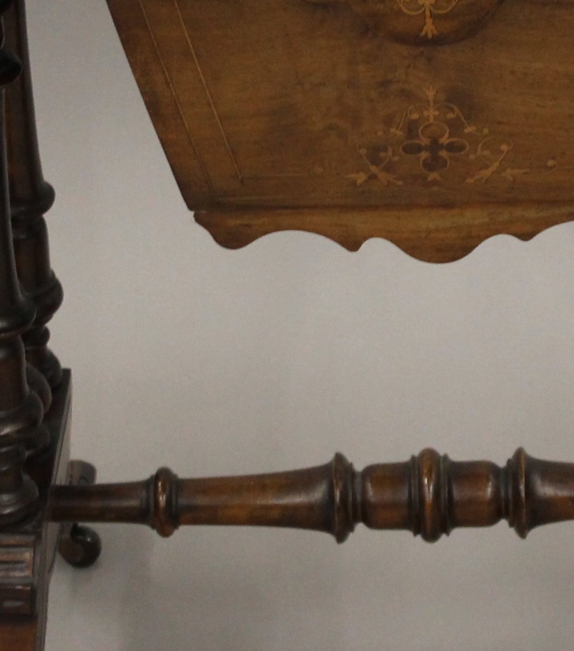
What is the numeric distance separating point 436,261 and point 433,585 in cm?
59

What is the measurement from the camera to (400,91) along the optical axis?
3.04 meters

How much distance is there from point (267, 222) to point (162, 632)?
631 millimetres

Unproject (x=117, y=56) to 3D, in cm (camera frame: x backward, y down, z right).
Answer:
(-412, -40, -25)

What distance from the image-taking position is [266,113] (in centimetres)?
308

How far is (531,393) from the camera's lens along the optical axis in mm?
3843

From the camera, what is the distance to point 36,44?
13.5 ft

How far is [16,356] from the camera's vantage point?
3097mm

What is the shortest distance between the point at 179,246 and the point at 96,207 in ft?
0.46

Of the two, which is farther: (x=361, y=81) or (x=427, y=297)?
(x=427, y=297)

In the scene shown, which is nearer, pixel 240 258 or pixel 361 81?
pixel 361 81

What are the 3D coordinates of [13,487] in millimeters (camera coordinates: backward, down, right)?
(-3195, 185, -313)

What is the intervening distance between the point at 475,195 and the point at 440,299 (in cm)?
87

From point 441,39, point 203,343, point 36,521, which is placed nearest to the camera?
point 441,39

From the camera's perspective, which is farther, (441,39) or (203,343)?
(203,343)

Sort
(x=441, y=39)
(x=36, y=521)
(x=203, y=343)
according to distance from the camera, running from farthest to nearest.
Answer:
(x=203, y=343) → (x=36, y=521) → (x=441, y=39)

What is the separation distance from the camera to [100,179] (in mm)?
4099

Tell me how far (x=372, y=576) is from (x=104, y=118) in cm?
90

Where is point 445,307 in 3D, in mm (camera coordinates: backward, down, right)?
(-3989, -26, 228)

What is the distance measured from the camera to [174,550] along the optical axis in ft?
12.1

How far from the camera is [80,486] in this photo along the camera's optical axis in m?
3.37

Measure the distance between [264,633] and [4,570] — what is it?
0.46 metres

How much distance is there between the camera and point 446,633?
3.52 meters
